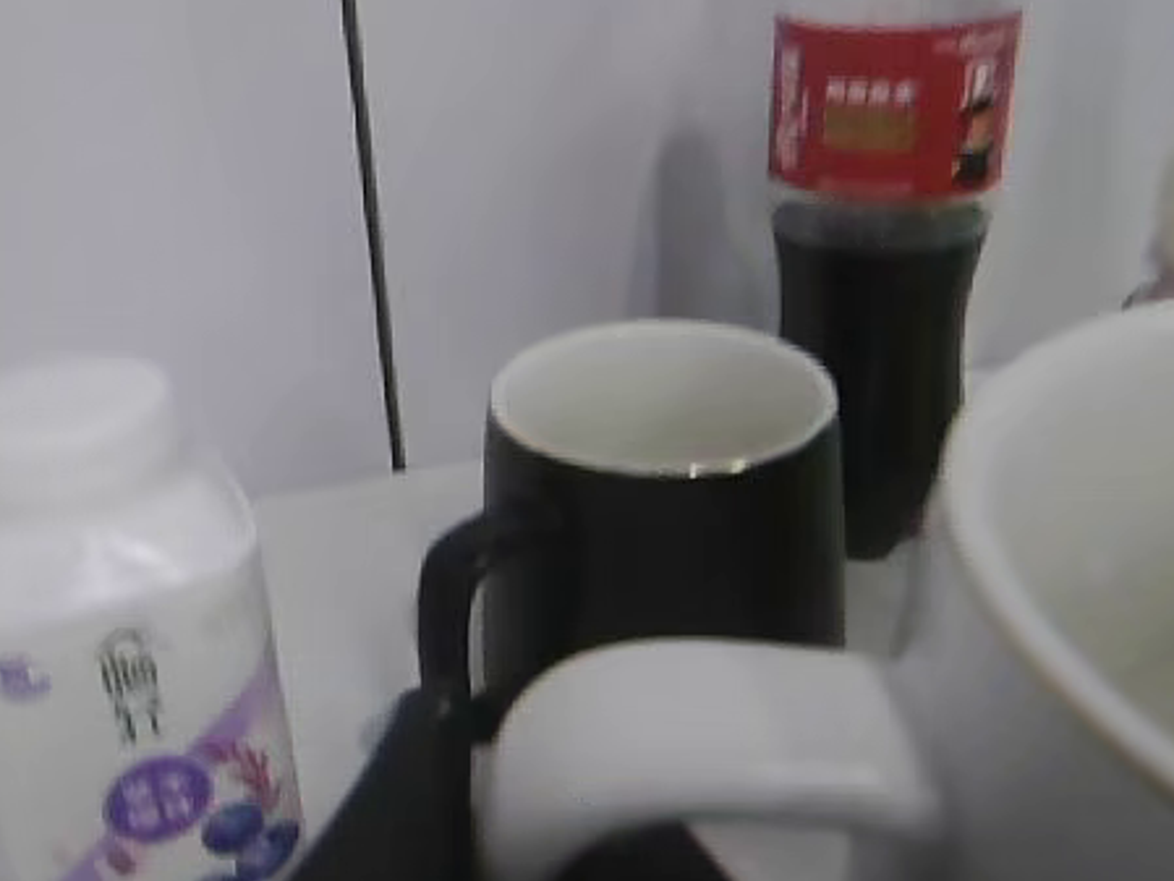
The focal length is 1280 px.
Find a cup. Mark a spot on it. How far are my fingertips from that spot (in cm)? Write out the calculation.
Where the fingertips would meet: at (500, 818), depth ~ 12.0 cm
Cup: at (688, 471), depth ~ 26.6 cm
Ahead = object depth - fingertip depth = 26.6 - 12.0 = 14.6 cm
Right of the fingertips ~ 4.2 cm
Down from the fingertips ~ -2.9 cm
Distance = sqrt(ahead**2 + right**2 + down**2) = sqrt(14.6**2 + 4.2**2 + (-2.9)**2) = 15.5 cm
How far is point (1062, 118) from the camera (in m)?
0.467
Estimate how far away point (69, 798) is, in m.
0.232
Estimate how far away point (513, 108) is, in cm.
41.0
